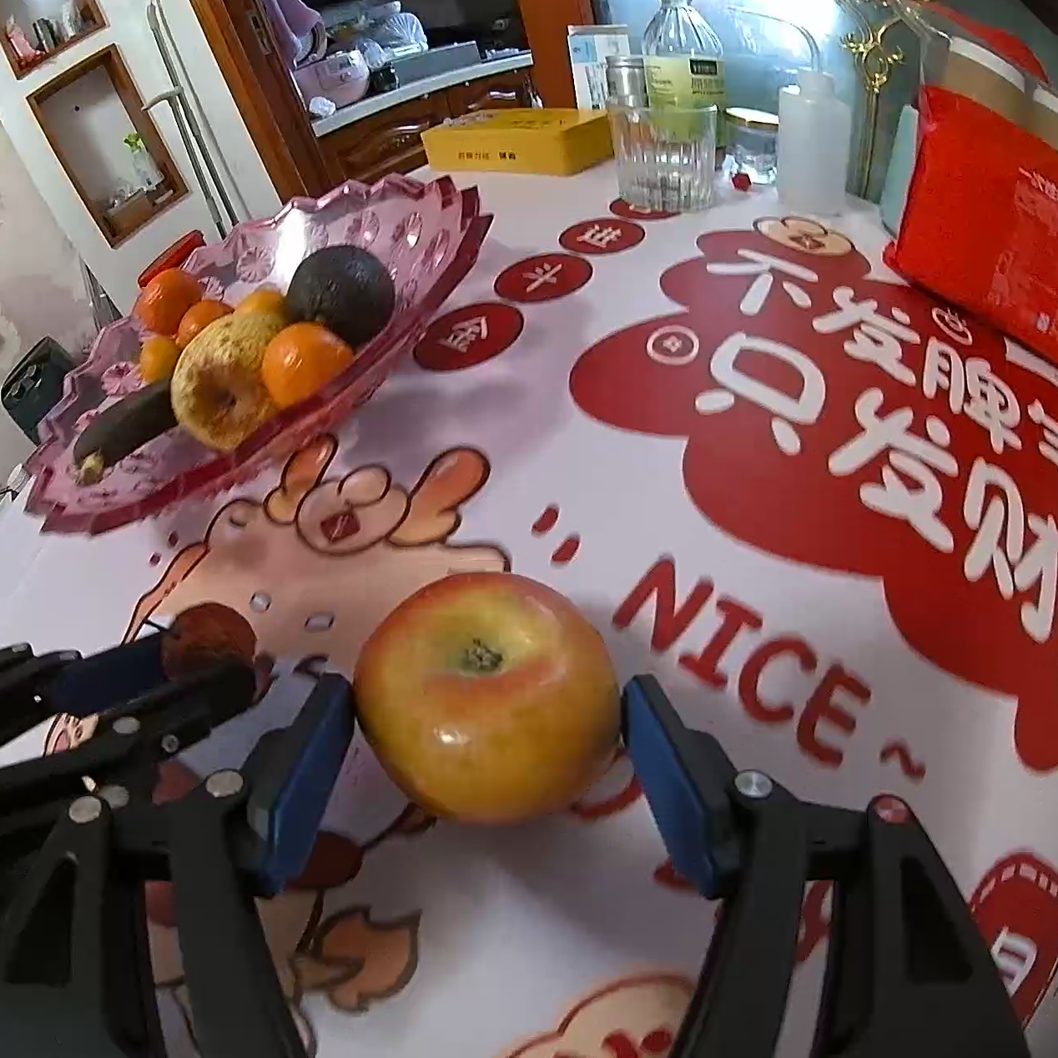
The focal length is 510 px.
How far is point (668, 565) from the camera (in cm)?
16.7
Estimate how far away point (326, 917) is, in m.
0.127
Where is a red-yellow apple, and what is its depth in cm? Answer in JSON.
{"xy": [486, 700], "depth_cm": 10.2}
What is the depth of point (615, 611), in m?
0.163
